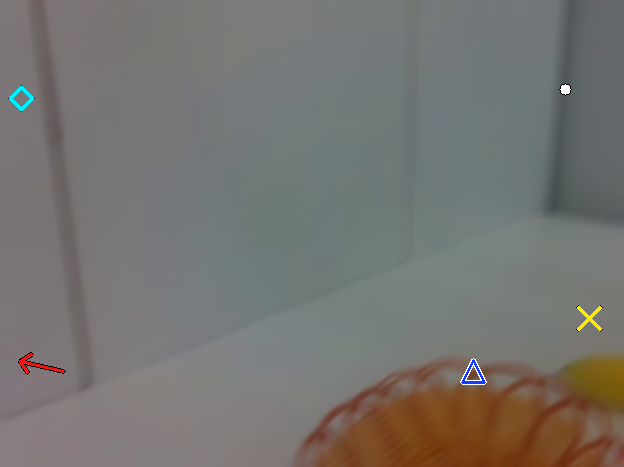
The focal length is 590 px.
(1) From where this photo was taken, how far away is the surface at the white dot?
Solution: 35.5 inches.
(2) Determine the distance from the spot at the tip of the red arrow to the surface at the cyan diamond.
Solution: 6.7 inches.
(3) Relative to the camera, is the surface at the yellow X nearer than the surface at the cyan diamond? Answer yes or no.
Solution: No.
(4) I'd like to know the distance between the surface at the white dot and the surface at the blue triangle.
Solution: 26.9 inches.
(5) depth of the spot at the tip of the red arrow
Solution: 15.7 inches.
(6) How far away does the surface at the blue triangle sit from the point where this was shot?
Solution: 14.3 inches.
